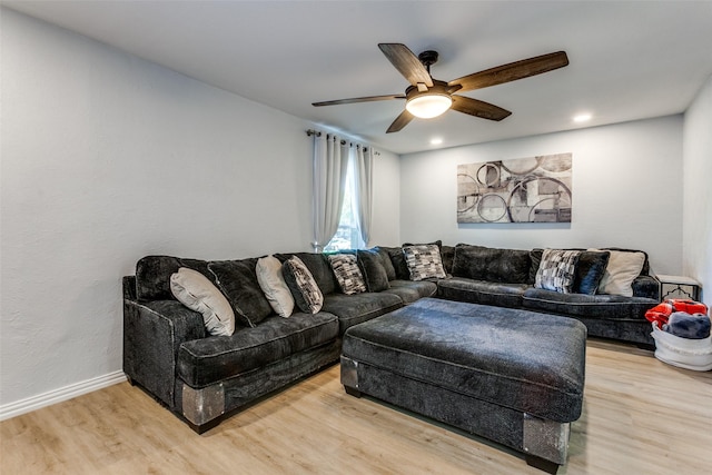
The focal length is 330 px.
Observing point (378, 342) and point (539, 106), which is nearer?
point (378, 342)

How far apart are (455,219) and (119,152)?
14.0 feet

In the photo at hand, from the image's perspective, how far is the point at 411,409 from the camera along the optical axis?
201 centimetres

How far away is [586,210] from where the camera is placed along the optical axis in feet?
13.6

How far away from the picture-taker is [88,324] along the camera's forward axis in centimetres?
231

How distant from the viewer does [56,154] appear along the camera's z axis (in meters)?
2.17

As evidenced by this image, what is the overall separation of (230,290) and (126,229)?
3.03 feet

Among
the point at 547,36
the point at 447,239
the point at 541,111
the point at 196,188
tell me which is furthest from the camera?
the point at 447,239

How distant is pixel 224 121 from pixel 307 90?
2.76ft

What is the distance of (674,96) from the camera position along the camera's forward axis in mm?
3154

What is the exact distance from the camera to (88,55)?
7.55 ft

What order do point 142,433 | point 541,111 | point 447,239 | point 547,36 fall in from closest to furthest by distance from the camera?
point 142,433
point 547,36
point 541,111
point 447,239

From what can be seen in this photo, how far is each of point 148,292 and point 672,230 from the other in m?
5.21

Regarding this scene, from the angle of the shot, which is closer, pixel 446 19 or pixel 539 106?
pixel 446 19

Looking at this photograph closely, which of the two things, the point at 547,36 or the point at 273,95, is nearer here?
the point at 547,36

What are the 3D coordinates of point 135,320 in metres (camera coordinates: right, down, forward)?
(-1.51, 0.57, 2.27)

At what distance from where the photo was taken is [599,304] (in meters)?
3.24

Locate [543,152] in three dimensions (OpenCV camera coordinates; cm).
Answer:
(250, -113, 441)

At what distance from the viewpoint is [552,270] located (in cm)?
370

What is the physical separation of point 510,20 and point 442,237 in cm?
358

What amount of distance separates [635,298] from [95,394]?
4.58 meters

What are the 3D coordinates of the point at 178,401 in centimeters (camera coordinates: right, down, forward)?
(-104, 96, 194)

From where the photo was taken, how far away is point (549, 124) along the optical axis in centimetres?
398
